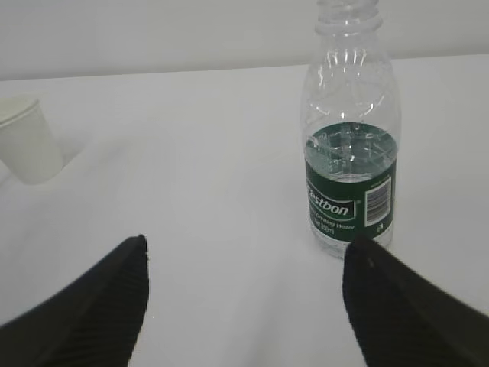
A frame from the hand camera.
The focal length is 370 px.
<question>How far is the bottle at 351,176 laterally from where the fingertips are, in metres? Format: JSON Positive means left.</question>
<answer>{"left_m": -0.067}</answer>
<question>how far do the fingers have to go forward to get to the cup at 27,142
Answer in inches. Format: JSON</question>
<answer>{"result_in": 10.8}</answer>
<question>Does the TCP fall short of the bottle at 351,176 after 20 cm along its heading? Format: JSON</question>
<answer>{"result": false}</answer>
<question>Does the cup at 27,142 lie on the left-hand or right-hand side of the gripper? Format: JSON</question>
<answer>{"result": "left"}</answer>
